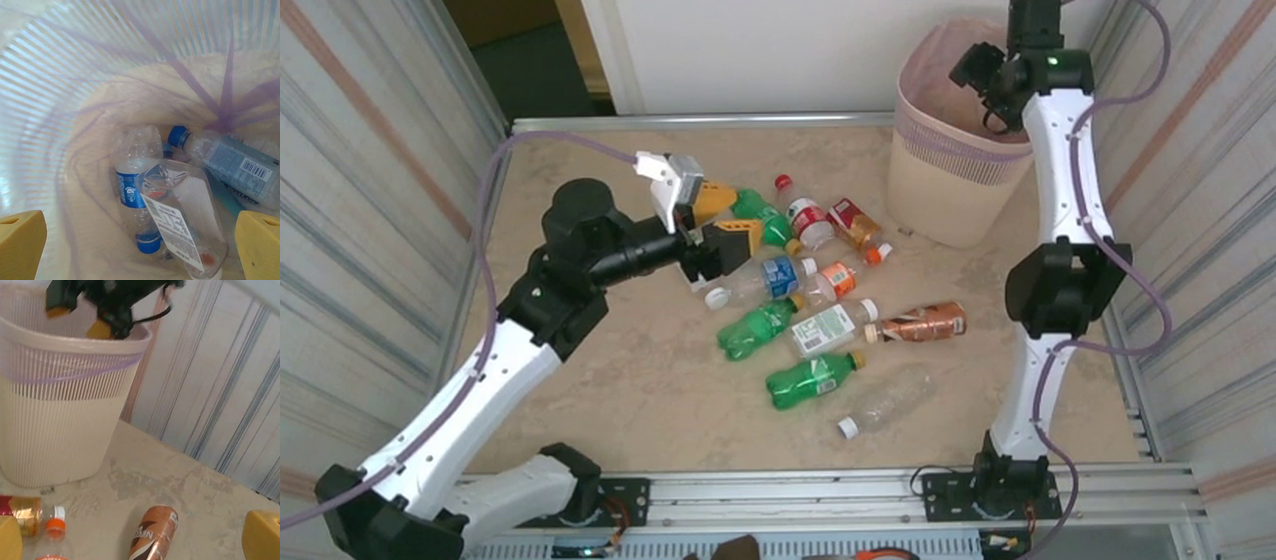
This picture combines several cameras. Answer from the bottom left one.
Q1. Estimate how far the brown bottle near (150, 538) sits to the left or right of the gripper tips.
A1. 3.3cm to the right.

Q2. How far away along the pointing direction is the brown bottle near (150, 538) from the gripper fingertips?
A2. Around 26.7cm.

